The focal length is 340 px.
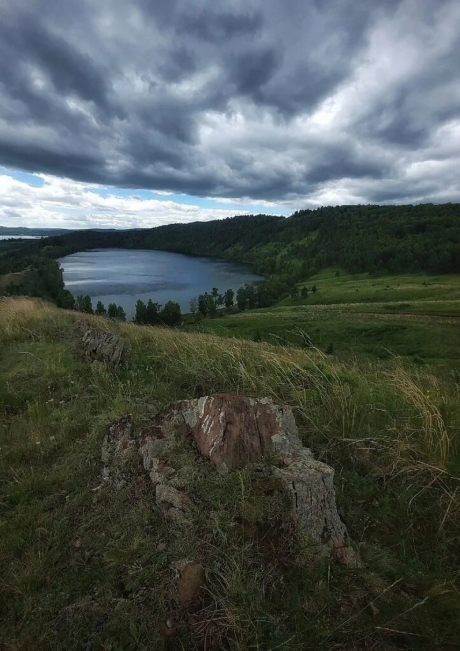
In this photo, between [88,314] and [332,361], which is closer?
[332,361]

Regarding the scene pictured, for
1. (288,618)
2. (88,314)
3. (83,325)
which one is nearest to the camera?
(288,618)

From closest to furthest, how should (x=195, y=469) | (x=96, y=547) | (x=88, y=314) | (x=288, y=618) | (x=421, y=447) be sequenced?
(x=288, y=618)
(x=96, y=547)
(x=195, y=469)
(x=421, y=447)
(x=88, y=314)

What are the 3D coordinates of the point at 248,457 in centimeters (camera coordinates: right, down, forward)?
(17, 125, 323)

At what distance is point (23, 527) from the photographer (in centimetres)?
285

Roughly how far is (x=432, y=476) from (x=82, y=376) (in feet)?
17.1

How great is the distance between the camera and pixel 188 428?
11.8 ft

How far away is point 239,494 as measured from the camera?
9.16 ft

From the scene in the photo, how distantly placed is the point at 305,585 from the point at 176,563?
874 millimetres

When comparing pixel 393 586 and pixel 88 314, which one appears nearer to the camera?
pixel 393 586

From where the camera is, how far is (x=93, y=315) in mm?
12648

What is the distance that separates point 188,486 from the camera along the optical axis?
2.92 metres

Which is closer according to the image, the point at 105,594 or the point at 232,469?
the point at 105,594

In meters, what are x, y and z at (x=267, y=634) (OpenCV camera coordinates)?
(0.22, 1.81, 2.00)

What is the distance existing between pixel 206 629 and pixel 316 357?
500cm

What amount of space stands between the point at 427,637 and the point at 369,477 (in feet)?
4.73

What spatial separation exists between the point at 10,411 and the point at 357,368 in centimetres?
576

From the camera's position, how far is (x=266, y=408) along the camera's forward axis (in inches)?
143

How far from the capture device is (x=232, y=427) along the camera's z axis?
3.39 m

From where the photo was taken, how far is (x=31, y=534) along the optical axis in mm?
2754

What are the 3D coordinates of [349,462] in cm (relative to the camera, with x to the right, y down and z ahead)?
(127, 146, 363)

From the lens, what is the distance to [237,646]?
6.26 feet

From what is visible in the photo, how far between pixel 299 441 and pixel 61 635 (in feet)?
7.66
